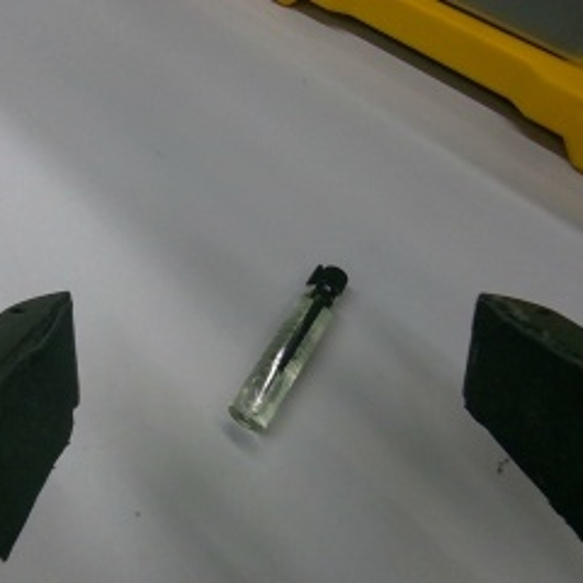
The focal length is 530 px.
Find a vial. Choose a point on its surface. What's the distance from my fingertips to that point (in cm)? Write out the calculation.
Where the fingertips would meet: pixel (269, 321), depth ≈ 11.2 cm
Vial: pixel (297, 336), depth ≈ 13.9 cm
Forward = object depth − fingertip depth = 13.9 − 11.2 = 2.7 cm
Right of the fingertips ≈ 1.0 cm
Down from the fingertips ≈ 0.5 cm
Total distance = √(forward² + right² + down²) = √(2.7² + 1.0² + 0.5²) = 2.9 cm
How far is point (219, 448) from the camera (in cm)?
12.9
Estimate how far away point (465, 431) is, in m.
0.134
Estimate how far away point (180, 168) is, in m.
0.183
